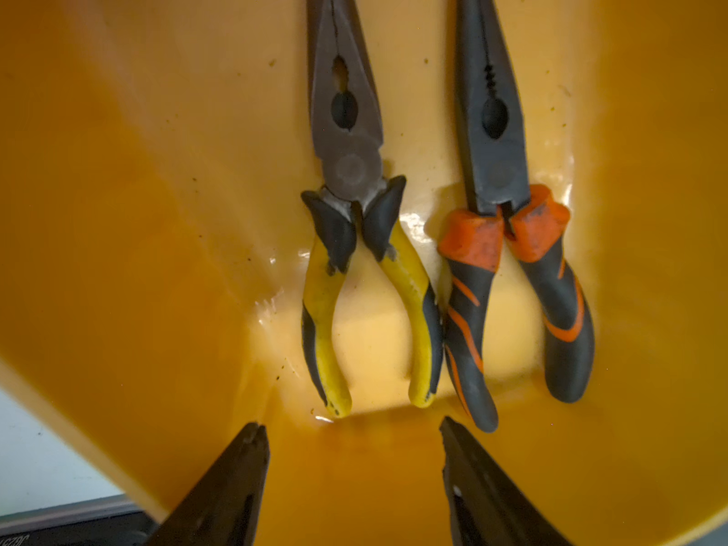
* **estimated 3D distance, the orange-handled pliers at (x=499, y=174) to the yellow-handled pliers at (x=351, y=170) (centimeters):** 4.7
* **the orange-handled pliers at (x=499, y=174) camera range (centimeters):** 9.8
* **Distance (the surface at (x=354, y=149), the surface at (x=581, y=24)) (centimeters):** 7.4
